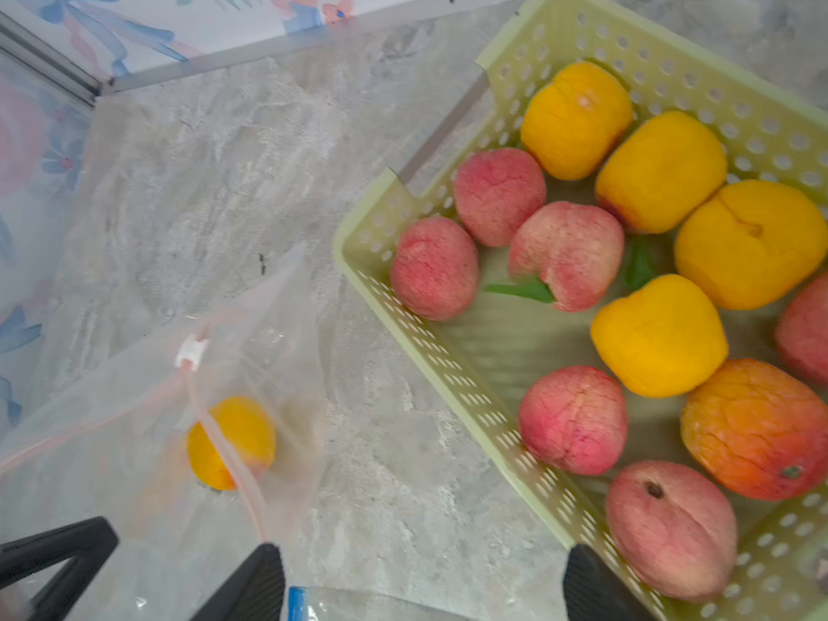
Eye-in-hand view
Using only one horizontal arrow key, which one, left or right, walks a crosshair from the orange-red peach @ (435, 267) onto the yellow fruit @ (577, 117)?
right
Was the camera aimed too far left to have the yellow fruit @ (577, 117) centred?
yes
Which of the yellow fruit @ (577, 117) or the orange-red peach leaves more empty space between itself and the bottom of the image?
the yellow fruit
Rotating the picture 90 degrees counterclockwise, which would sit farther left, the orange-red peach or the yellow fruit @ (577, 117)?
the yellow fruit
